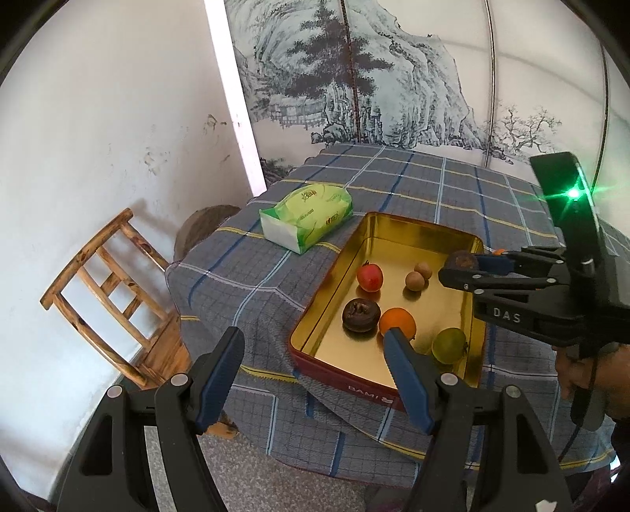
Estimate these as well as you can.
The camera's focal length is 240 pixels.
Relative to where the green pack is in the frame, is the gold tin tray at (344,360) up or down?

Down.

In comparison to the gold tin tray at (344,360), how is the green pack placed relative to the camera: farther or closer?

Farther.

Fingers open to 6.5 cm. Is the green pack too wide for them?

Yep.

